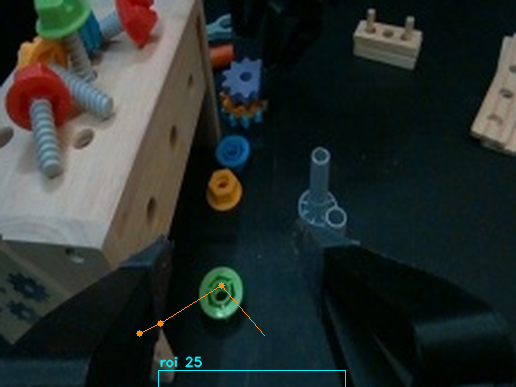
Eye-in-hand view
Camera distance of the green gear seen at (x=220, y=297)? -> 26.1 cm
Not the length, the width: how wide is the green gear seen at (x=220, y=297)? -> 3.1 cm
